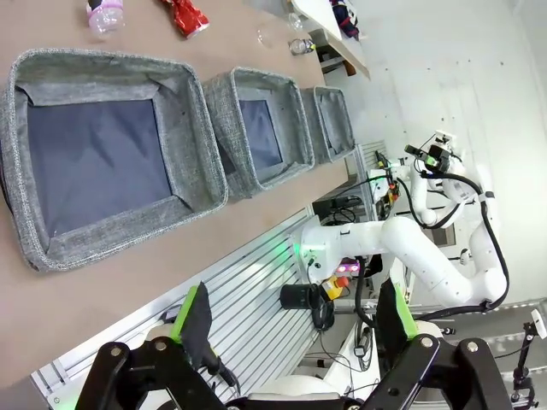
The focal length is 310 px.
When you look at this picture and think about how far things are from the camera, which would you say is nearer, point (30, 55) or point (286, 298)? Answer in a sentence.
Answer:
Comparing how far point (30, 55) and point (286, 298) are from the camera, the nearer is point (30, 55).
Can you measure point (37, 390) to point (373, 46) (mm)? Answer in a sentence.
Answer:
A straight line from point (37, 390) to point (373, 46) would be 3936 millimeters long.
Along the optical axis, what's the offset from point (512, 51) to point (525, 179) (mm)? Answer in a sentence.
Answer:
The camera's distance to point (525, 179) is greater than its distance to point (512, 51) by 376 millimeters.
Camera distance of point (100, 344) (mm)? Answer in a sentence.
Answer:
The camera sees point (100, 344) at a depth of 437 millimeters.
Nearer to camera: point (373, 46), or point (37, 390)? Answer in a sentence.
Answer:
In the comparison between point (373, 46) and point (37, 390), the closer to the camera is point (37, 390).
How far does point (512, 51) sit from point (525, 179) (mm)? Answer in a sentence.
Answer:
The actual distance between point (525, 179) and point (512, 51) is close to 1475 millimeters.
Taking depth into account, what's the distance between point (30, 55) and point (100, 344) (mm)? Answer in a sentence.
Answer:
Measured point to point, point (30, 55) and point (100, 344) are 451 millimeters apart.
